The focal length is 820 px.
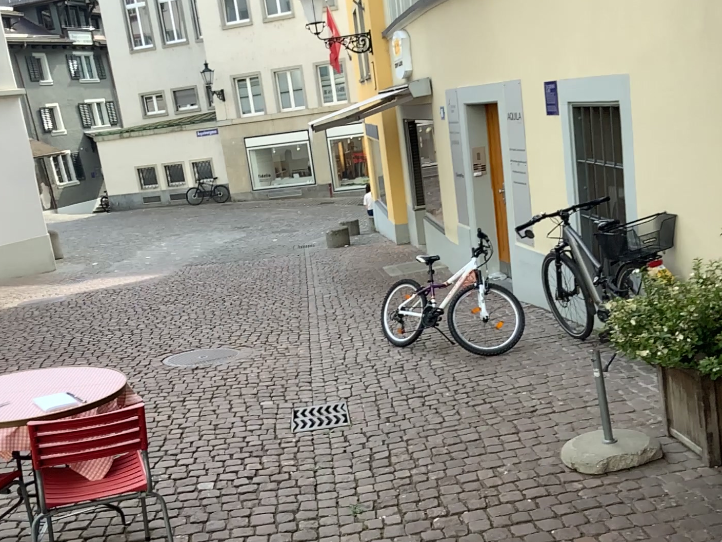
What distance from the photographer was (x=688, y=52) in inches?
181

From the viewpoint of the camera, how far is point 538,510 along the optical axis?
3462 mm

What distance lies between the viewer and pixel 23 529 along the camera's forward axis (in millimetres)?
3923

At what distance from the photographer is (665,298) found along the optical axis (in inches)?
159

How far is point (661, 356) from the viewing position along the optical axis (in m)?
3.84

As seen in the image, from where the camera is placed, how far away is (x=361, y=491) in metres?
3.98

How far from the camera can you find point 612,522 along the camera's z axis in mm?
3254

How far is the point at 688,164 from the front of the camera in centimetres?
475

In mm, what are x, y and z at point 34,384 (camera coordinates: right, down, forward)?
(-1469, 508, 3633)

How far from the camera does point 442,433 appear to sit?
4650 millimetres

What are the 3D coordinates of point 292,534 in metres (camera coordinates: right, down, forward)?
(-0.30, 1.17, 3.59)
